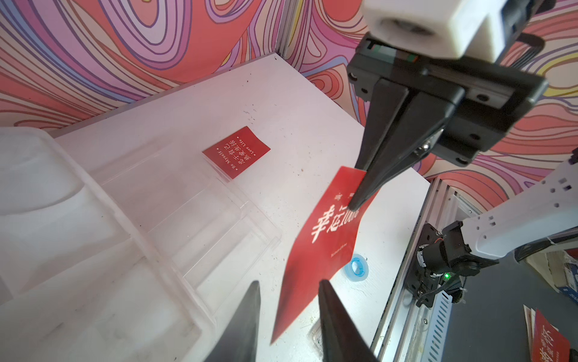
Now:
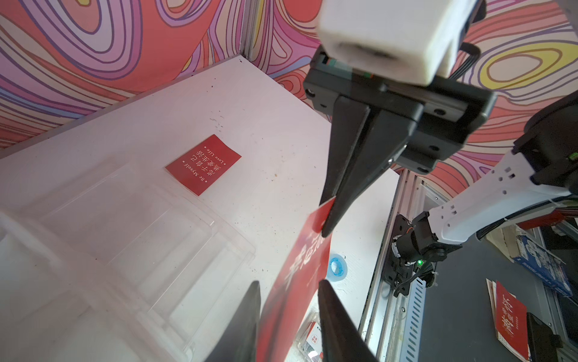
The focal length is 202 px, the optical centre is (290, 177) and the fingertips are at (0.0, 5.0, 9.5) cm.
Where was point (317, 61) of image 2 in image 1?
[362, 47]
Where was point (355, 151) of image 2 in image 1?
[390, 130]
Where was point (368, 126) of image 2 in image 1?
[405, 107]
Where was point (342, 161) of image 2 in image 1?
[376, 139]
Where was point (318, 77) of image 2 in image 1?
[362, 61]
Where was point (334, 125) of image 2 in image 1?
[372, 106]
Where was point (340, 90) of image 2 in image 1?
[381, 73]
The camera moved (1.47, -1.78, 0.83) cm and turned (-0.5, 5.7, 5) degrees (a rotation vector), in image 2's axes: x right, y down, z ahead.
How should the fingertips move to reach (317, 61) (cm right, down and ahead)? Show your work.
In image 1: (362, 47)
Lens distortion: small
Corrected for the turn = (362, 47) rotated by (0.5, -5.7, -5) degrees = (329, 43)
Shift in y = 43 - 61 = -18 px
Pixels from centre = 43 - 177 = -134 px
Depth = (focal length * move down - pixels from centre * move ahead) / shift = (202 * (-1.78) - (-134) * 0.83) / (-18) = (-359.56 - (-111.22)) / (-18) = -248.34 / (-18) = 13.8 cm
Right of the camera ~ 1.8 cm
Down from the camera ~ -7.4 cm
From the fingertips = (right, down, depth) - fingertips = (1.8, -7.4, 13.8) - (0.0, 5.0, 9.5) = (1.8, -12.4, 4.3) cm
Would closing now pinch that exact spot? no
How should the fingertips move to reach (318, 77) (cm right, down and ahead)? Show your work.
In image 1: (362, 61)
Lens distortion: small
Corrected for the turn = (362, 61) rotated by (0.5, -5.7, -5) degrees = (330, 57)
Shift in y = 57 - 77 = -20 px
Pixels from centre = 57 - 177 = -120 px
Depth = (focal length * move down - pixels from centre * move ahead) / shift = (202 * (-1.78) - (-120) * 0.83) / (-20) = (-359.56 - (-99.6)) / (-20) = -259.96 / (-20) = 13.0 cm
Right of the camera ~ 1.8 cm
Down from the camera ~ -6.0 cm
From the fingertips = (right, down, depth) - fingertips = (1.8, -6.0, 13.0) - (0.0, 5.0, 9.5) = (1.8, -11.0, 3.5) cm
Would closing now pinch that exact spot? no
